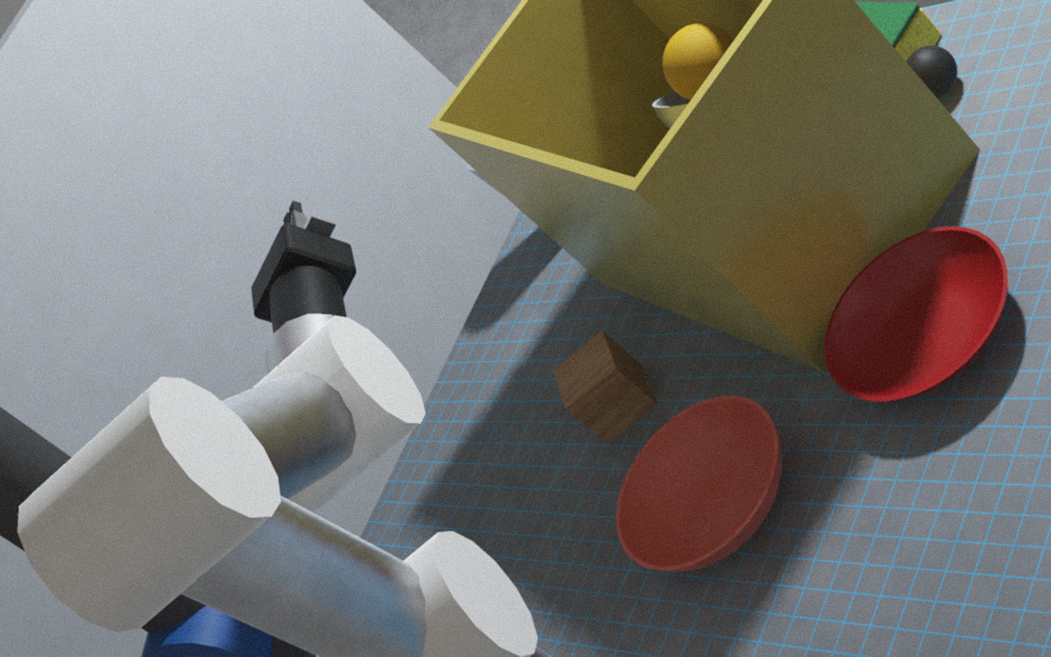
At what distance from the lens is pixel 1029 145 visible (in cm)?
121.6

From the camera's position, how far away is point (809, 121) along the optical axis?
1166 millimetres

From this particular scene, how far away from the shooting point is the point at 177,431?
2.847ft

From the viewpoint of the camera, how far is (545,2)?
1377 mm

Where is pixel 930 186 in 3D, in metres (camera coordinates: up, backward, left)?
(0.101, -1.234, -0.290)

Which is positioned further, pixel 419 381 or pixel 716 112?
pixel 419 381

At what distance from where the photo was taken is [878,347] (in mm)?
1195

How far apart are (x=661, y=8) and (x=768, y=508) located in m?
0.448

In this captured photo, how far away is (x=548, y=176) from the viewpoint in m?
1.235

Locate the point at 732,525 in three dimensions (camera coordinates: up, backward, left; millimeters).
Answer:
(-136, -1195, -144)

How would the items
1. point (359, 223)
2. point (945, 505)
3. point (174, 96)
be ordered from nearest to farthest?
1. point (945, 505)
2. point (174, 96)
3. point (359, 223)

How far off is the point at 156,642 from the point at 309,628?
341mm

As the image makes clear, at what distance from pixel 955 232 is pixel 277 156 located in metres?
0.751

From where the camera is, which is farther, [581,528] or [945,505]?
[581,528]

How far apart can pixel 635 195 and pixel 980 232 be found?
23.8cm

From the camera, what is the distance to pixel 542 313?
151.4cm

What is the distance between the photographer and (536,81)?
139.0 cm

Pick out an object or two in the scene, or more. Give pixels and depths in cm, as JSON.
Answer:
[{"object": "block", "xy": [604, 387], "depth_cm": 131.4}, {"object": "ball", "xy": [694, 57], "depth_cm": 124.0}]
